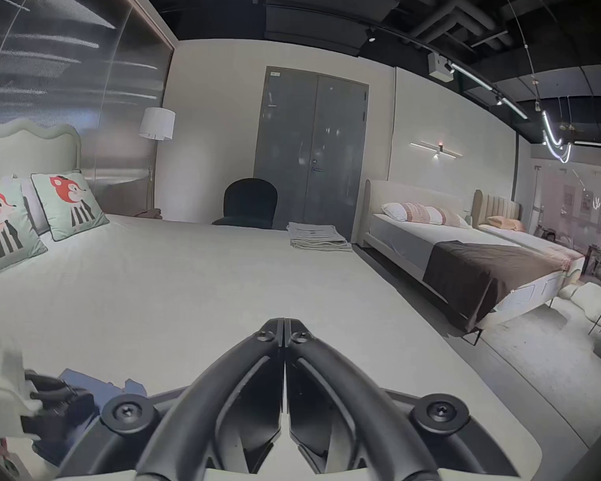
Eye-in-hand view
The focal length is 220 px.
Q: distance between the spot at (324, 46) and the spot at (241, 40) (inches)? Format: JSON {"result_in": 45.0}
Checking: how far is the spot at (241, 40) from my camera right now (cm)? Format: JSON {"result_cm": 210.8}
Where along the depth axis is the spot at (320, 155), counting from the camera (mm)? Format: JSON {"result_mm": 2770}
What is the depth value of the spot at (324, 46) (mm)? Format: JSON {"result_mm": 2250}
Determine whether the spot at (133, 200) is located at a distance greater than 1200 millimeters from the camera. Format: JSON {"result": true}
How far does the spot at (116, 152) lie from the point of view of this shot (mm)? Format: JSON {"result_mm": 1577}
